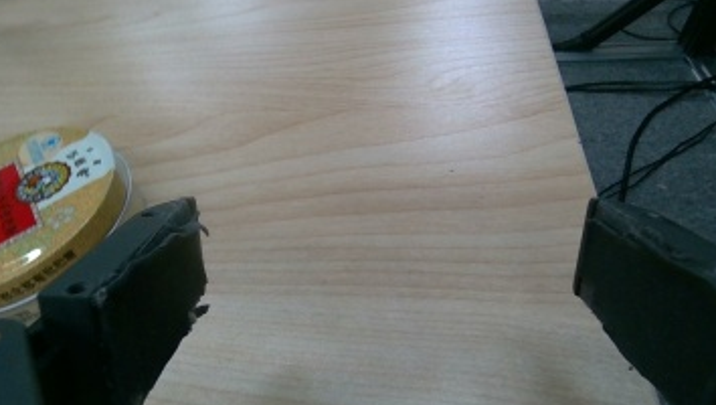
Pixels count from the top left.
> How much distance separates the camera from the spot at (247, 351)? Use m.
~0.120 meters
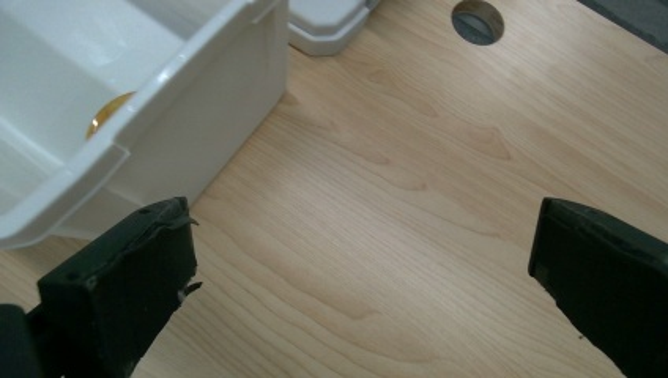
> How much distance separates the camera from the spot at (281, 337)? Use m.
~0.217 meters
